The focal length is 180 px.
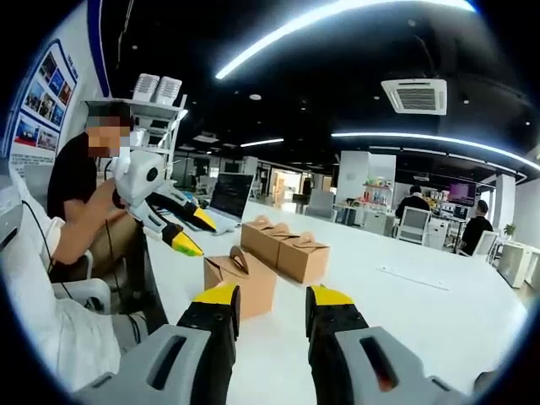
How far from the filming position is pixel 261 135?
5260 millimetres

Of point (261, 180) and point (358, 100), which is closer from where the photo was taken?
point (358, 100)

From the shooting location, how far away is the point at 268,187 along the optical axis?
5.34 meters

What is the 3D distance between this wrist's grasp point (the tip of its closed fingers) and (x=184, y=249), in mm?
172

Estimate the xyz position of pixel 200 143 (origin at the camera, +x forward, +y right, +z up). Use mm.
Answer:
(5365, -2450, 1946)

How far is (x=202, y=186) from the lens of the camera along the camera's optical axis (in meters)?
5.60

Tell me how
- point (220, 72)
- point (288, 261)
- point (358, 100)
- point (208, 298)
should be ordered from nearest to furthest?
point (208, 298) → point (288, 261) → point (220, 72) → point (358, 100)

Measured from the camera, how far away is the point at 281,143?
5.26 m

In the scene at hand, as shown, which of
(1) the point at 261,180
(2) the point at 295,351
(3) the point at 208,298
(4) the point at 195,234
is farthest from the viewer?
(1) the point at 261,180

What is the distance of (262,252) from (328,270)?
204 mm

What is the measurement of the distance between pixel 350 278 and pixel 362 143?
5.33 metres

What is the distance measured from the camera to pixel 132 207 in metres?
0.20

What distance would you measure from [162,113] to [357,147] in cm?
533.1

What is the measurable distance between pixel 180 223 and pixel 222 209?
0.27m

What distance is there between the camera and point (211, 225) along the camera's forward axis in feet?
0.90

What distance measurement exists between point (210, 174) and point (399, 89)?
18.358 ft

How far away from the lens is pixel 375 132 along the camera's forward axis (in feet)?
11.62

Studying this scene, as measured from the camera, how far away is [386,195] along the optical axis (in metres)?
3.40

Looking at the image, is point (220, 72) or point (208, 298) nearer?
point (208, 298)

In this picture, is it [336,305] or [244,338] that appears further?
[244,338]

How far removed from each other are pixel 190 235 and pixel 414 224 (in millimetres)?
2813

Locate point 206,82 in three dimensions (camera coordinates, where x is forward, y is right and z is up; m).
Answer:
(2.642, -1.284, 2.289)

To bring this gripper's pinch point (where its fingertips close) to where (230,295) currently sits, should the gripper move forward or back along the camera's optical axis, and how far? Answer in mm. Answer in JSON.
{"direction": "back", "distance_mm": 42}

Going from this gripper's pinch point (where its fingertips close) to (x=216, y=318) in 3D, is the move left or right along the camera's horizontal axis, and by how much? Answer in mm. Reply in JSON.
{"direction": "left", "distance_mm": 36}

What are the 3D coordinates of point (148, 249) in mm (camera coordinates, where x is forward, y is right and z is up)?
(418, -371, -142)

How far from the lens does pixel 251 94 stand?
3.13 m

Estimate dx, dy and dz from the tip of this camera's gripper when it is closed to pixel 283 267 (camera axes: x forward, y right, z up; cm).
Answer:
(31.6, 1.7, -11.7)
